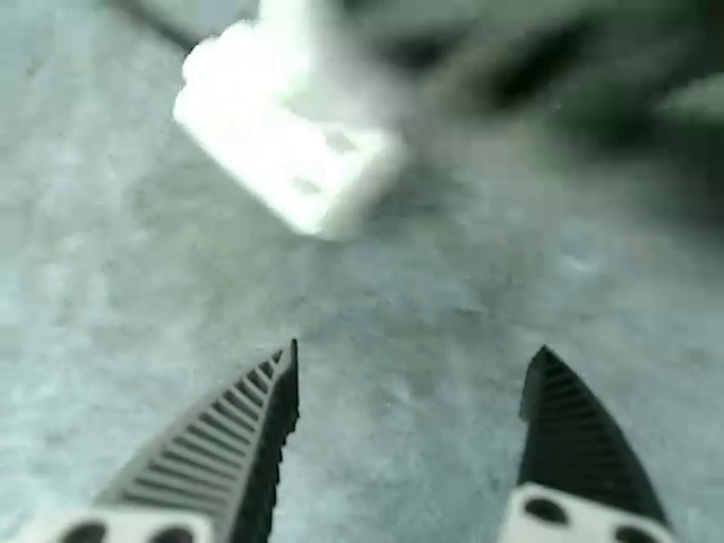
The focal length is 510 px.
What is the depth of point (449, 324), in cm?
11.7
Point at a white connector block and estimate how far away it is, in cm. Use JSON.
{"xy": [318, 169], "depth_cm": 10.9}
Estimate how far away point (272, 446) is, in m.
0.096
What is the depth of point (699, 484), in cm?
12.3
